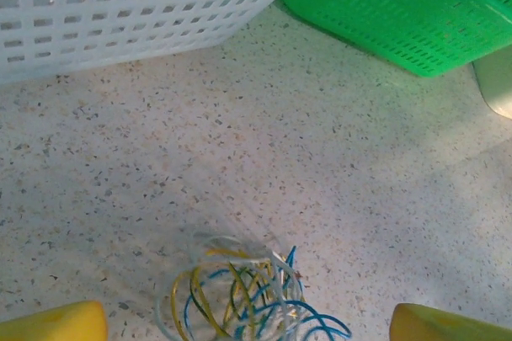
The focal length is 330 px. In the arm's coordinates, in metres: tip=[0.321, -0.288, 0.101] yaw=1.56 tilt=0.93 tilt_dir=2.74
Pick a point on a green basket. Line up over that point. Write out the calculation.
Green basket: pixel (429, 36)
Spot straight below the gripper: (170, 321)
Error right in the picture ~ 0.175 m
Error up in the picture ~ 0.216 m
Picture right, in the arm's axes = (cos(yaw), sin(yaw)) = (cos(1.56), sin(1.56)) = (0.011, 1.000)
Picture up, in the arm's axes = (-sin(yaw), cos(yaw)) = (-1.000, 0.011)
Move = error right * picture right + error up * picture up = 0.175 * (0.011, 1.000) + 0.216 * (-1.000, 0.011) = (-0.214, 0.177) m
New position = tip + move = (0.321, -0.288) + (-0.214, 0.177) = (0.107, -0.111) m
Length of the move = sqrt((-0.214)**2 + 0.177**2) = 0.278 m
Already lined up (within 0.02 m)? 0.278 >= 0.02, so no
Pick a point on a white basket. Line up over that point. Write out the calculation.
White basket: pixel (26, 39)
Spot straight below the gripper: (170, 321)
Error right in the picture ~ -0.079 m
Error up in the picture ~ 0.101 m
Picture right, in the arm's axes = (cos(yaw), sin(yaw)) = (cos(1.56), sin(1.56)) = (0.011, 1.000)
Picture up, in the arm's axes = (-sin(yaw), cos(yaw)) = (-1.000, 0.011)
Move = error right * picture right + error up * picture up = -0.079 * (0.011, 1.000) + 0.101 * (-1.000, 0.011) = (-0.102, -0.078) m
New position = tip + move = (0.321, -0.288) + (-0.102, -0.078) = (0.219, -0.366) m
Length of the move = sqrt((-0.102)**2 + (-0.078)**2) = 0.128 m
Already lined up (within 0.02 m)? 0.128 >= 0.02, so no
